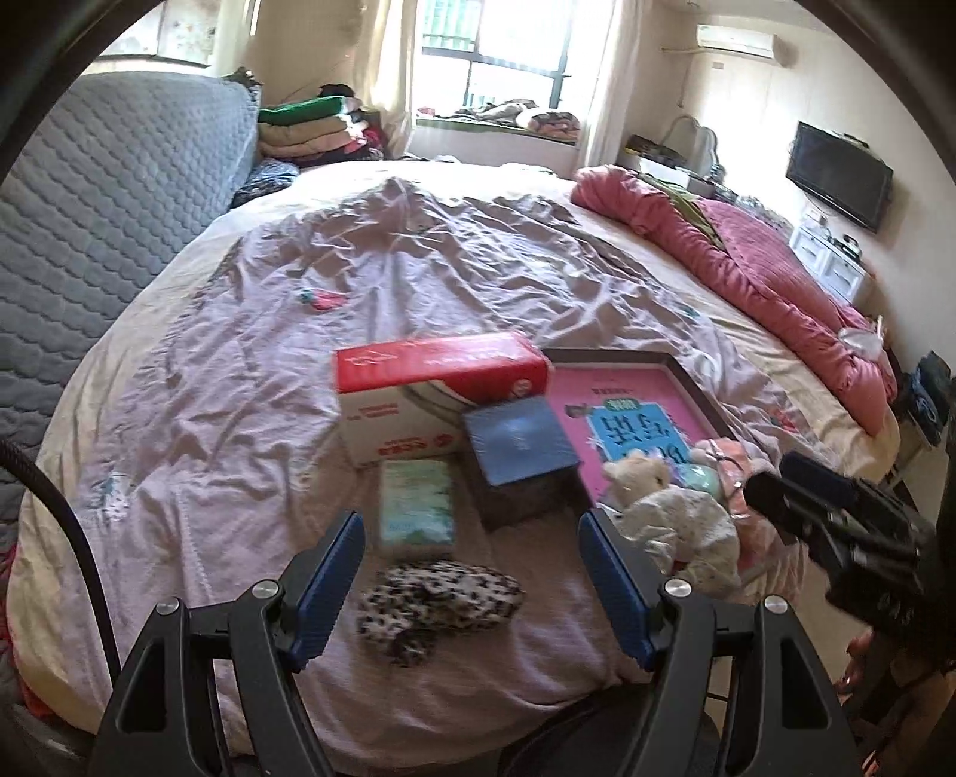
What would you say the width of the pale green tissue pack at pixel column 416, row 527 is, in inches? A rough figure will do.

2 in

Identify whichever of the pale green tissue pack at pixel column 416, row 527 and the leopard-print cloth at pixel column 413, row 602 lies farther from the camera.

the pale green tissue pack

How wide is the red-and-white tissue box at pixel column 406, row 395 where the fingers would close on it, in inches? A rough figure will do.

4 in

